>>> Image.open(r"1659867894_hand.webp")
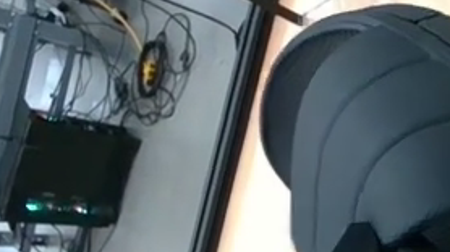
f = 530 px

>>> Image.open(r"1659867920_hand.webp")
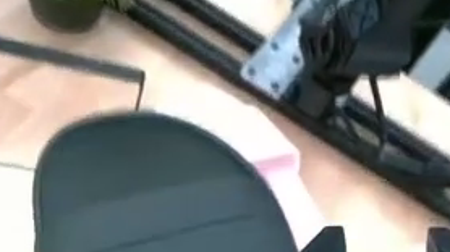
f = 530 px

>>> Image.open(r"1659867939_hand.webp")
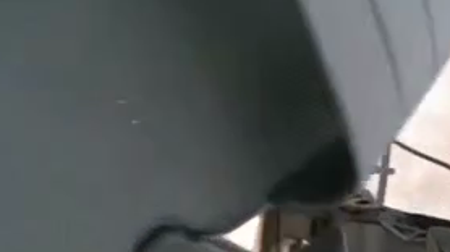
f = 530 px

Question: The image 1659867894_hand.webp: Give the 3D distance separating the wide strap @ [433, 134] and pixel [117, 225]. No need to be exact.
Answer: Roughly 2.7 m.

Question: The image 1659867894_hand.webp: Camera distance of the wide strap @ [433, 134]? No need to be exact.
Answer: That's 0.1 m.

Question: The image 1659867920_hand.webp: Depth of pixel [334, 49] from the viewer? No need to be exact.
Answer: That's 0.5 m.

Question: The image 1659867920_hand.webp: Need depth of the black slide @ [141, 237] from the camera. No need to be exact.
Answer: I'd estimate 0.2 m.

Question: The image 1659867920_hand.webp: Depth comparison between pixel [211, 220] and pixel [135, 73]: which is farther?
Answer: It would be pixel [135, 73].

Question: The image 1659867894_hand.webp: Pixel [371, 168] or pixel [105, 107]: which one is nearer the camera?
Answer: Pixel [371, 168] sits closer.

